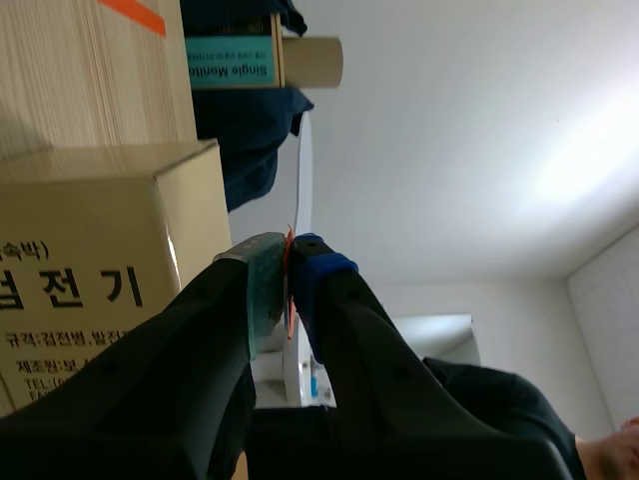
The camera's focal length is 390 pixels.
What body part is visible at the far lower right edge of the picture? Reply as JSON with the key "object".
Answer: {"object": "hand"}
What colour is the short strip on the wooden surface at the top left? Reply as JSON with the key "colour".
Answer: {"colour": "orange"}
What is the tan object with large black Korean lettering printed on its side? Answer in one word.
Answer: Box
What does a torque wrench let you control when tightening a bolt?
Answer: How much turning force is applied
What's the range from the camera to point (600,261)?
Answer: 2.03 metres.
